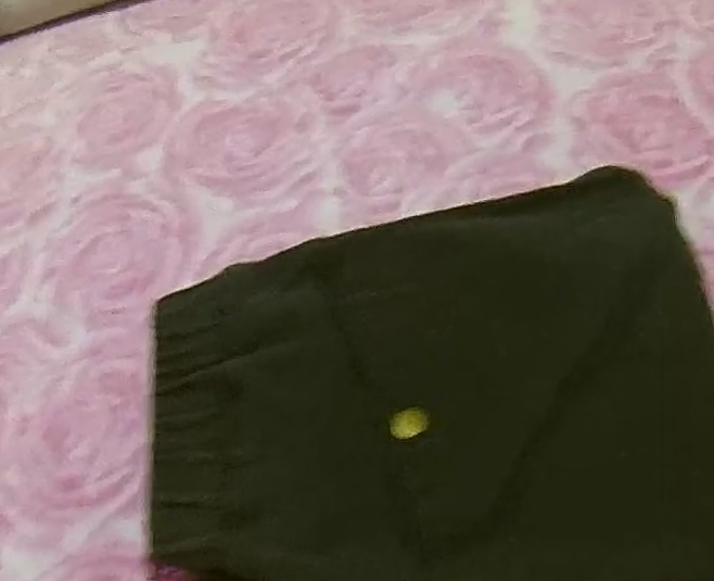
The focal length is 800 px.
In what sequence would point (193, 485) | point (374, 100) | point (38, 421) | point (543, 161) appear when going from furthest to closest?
point (374, 100), point (543, 161), point (38, 421), point (193, 485)

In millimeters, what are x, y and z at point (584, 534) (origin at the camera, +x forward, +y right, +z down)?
(331, 99, 105)

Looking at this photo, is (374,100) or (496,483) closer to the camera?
(496,483)

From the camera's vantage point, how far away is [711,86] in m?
0.583

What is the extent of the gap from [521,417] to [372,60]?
1.273 ft

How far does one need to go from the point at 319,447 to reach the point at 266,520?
0.138 ft

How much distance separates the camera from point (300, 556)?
0.339m

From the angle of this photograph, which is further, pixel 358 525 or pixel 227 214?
pixel 227 214

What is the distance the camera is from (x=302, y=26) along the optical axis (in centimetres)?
70.5

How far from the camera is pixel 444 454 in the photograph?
0.365m

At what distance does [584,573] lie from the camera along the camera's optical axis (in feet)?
1.051

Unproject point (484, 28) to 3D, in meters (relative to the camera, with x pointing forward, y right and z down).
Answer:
(0.662, 0.102, -0.227)

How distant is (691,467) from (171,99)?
516 millimetres

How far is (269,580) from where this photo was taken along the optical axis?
33.6 centimetres

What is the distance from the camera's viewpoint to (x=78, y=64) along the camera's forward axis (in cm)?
73.9

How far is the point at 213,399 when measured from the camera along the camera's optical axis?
1.282 ft

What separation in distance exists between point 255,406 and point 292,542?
71 millimetres

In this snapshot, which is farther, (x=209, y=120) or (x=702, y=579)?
(x=209, y=120)

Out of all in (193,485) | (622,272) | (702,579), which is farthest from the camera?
(622,272)

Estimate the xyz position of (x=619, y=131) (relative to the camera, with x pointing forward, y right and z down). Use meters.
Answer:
(0.562, 0.186, -0.121)

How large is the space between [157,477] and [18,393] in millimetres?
193

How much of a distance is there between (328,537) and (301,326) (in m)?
0.113

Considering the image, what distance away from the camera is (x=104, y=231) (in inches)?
23.13
